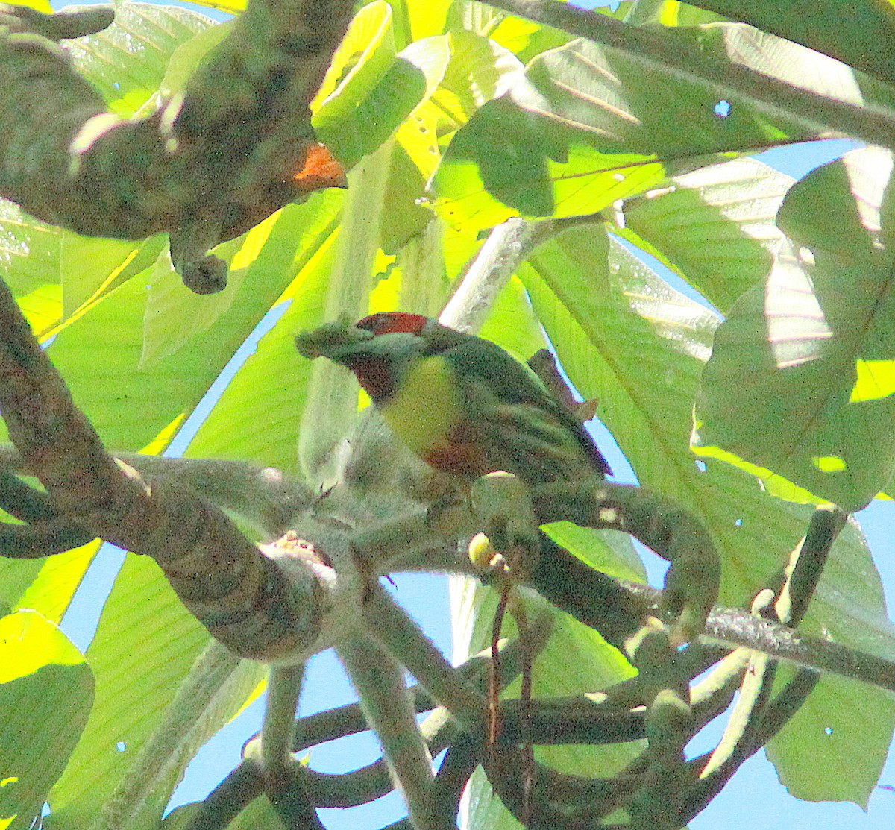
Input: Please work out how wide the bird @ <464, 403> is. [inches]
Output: Roughly 2.4 in
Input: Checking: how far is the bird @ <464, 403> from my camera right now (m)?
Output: Roughly 0.730 m
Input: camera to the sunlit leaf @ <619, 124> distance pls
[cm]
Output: Roughly 69.9 cm
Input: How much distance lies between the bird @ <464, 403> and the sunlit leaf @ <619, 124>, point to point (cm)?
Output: Roughly 13.4 cm
